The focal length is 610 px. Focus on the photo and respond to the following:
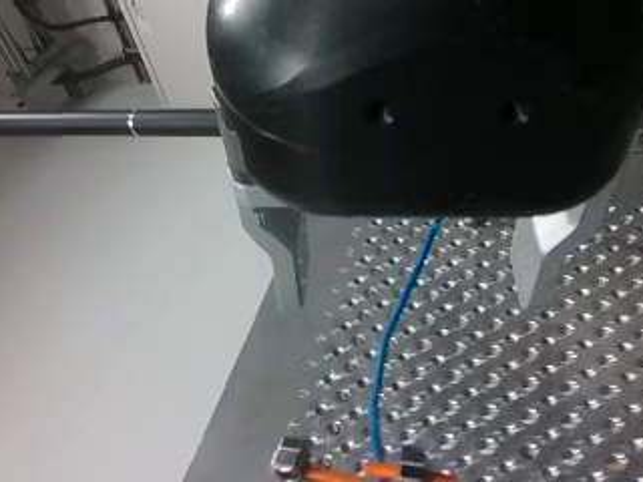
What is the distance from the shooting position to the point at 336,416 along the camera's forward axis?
1.101 ft

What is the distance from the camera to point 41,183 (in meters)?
1.93

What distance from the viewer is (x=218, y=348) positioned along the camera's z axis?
4.330ft

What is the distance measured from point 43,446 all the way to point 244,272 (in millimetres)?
542

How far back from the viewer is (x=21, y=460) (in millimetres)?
1207

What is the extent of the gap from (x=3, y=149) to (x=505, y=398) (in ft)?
7.16

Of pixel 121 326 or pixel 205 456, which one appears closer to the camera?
pixel 205 456

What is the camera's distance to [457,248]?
0.41 metres

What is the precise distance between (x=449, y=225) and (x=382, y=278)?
66 millimetres

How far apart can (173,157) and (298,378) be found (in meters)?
1.62

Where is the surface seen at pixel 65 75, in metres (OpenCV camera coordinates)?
(-0.874, -0.567, 2.185)

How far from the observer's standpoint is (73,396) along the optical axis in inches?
51.12

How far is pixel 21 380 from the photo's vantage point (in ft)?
4.46

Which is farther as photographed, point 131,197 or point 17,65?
point 17,65

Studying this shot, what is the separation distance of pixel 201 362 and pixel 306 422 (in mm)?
1006

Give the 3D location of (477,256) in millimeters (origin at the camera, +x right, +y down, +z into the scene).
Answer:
(104, 10, 404)

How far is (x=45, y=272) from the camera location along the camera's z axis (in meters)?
1.62

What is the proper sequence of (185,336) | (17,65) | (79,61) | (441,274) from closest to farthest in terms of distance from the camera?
(441,274) → (185,336) → (17,65) → (79,61)

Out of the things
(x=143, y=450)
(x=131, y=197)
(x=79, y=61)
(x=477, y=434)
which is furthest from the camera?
(x=79, y=61)

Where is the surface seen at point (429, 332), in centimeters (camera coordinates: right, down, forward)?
(6.5, 5.5, 36.5)

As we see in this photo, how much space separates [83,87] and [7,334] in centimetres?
110.8

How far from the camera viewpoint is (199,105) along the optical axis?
6.613 ft

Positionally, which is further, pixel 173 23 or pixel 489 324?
pixel 173 23
